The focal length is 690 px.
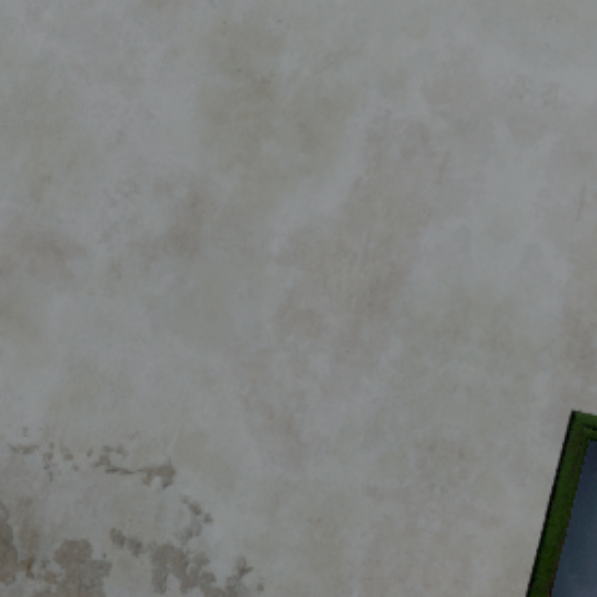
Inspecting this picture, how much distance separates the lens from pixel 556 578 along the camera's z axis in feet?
7.87

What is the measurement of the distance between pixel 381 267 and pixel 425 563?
39.7 inches

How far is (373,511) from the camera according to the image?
7.58 ft

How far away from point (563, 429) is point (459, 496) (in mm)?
417

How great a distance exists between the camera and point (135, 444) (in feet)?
7.43

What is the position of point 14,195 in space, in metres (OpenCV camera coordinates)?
(-0.96, -0.34, 2.28)

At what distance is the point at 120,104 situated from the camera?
7.62ft

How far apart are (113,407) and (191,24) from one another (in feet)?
4.30

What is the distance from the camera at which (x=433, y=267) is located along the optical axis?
7.78 feet

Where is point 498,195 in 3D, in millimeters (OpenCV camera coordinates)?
(666, -338, 2399)

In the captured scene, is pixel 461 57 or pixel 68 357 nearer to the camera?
pixel 68 357

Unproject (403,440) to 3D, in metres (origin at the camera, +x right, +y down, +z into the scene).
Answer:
(0.35, 0.48, 2.33)

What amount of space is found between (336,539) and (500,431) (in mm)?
663

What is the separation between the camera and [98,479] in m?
2.25

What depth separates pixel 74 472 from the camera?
2.25m

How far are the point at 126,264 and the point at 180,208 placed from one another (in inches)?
10.3

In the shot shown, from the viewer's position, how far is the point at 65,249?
2.28 m

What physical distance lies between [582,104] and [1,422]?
2230mm

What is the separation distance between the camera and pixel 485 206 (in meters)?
2.39
